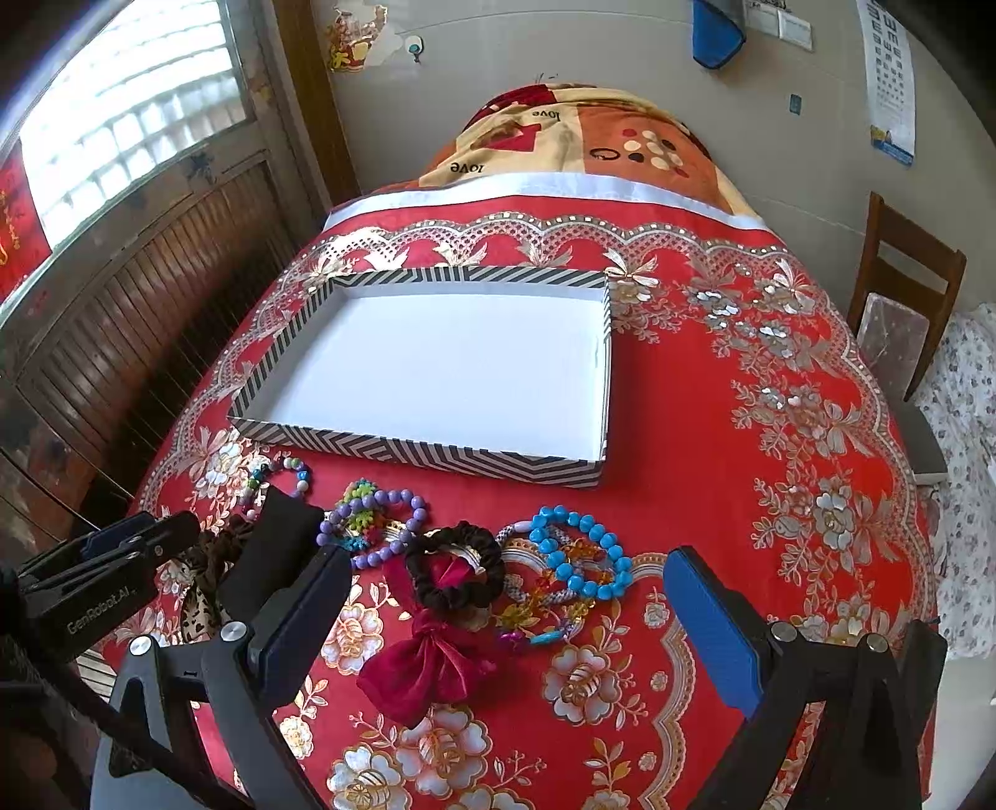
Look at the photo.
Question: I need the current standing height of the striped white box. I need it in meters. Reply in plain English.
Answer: I'd say 0.039 metres.

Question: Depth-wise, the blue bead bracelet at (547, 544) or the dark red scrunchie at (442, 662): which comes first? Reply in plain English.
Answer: The dark red scrunchie is nearer.

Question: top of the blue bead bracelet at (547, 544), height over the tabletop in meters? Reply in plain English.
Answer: It reaches 0.022 metres.

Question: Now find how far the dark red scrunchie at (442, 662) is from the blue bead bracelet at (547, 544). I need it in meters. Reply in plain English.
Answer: Around 0.091 metres.

